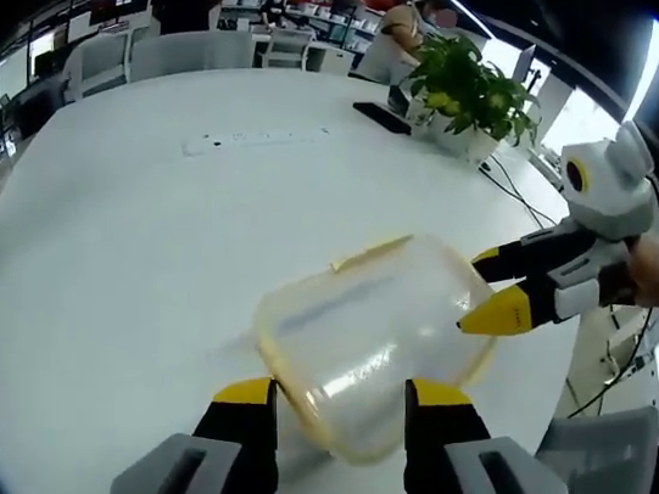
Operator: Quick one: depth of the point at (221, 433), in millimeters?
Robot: 60mm
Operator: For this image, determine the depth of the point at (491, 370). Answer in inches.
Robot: 8.5in
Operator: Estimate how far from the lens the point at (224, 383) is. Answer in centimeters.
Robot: 15.3cm
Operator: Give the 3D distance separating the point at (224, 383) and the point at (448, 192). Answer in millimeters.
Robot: 461mm
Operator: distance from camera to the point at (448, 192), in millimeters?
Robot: 442mm
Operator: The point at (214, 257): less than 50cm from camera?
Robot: Yep
